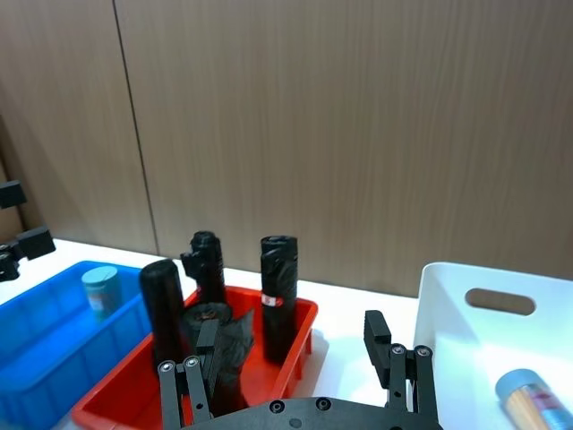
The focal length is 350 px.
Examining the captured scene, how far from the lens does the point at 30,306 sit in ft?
1.65

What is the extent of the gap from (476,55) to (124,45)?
21.72 inches

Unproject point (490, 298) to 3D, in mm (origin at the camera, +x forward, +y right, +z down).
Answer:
(546, 320, 130)

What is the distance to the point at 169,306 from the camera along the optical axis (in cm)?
37.0

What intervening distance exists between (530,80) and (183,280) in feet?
2.03

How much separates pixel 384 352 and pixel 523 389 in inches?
12.61

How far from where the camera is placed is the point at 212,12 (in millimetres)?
538

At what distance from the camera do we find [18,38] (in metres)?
0.67

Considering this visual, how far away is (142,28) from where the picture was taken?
22.95 inches

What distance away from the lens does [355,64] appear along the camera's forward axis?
19.47 inches

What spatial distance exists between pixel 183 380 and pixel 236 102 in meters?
0.51

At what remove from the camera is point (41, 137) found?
2.440 feet

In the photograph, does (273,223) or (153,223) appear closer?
(273,223)

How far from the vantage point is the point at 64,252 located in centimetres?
78.5

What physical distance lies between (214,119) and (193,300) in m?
0.30

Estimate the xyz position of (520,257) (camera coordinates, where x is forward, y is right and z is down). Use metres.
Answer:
(0.511, 0.344, 0.061)

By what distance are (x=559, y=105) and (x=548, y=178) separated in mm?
94

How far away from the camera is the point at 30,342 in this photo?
0.50 m

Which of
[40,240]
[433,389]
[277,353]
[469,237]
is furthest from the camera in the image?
[469,237]

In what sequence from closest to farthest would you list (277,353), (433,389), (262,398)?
(433,389) < (262,398) < (277,353)

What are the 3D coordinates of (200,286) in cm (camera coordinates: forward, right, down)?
(45.9, -10.9, 9.2)

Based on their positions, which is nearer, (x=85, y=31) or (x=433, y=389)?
(x=433, y=389)

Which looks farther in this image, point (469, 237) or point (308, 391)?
point (469, 237)
